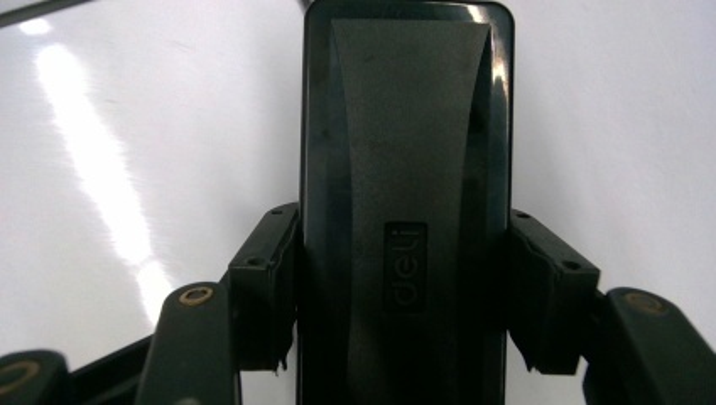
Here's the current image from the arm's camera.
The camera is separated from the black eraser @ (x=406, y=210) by 76 mm.
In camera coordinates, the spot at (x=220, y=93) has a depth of 106 mm.
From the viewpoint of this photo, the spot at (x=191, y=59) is 105 mm away.
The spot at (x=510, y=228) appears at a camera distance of 79 mm.
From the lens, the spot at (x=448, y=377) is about 75 mm away.
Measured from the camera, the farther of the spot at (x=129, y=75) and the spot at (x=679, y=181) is the spot at (x=679, y=181).
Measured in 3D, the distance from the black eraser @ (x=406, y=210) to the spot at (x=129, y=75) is 86 mm.
